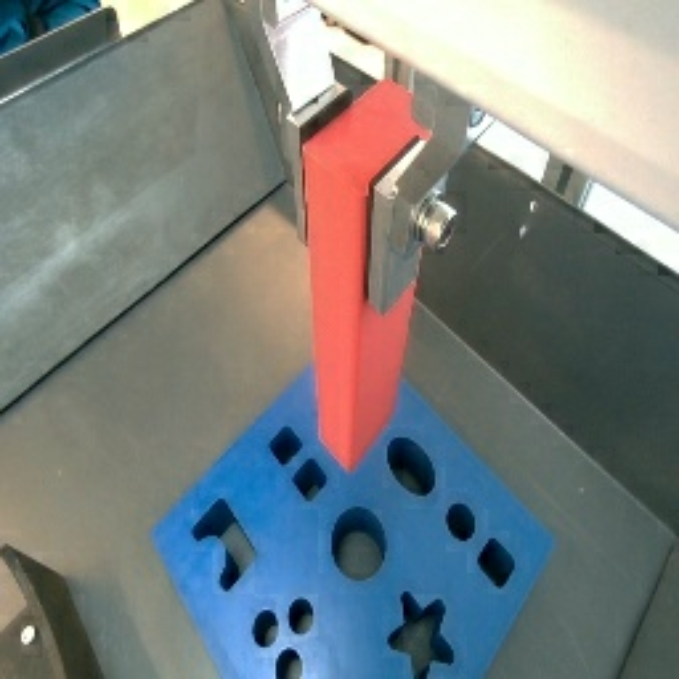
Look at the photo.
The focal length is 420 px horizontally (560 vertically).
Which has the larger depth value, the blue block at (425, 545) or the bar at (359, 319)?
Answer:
blue block
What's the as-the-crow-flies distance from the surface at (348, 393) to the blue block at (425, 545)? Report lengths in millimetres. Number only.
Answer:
186
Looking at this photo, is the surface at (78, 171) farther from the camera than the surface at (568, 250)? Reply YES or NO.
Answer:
YES
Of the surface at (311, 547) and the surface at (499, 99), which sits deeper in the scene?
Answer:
surface at (311, 547)
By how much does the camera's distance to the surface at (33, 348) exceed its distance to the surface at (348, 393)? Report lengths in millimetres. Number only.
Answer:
273
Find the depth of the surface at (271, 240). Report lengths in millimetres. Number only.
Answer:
541
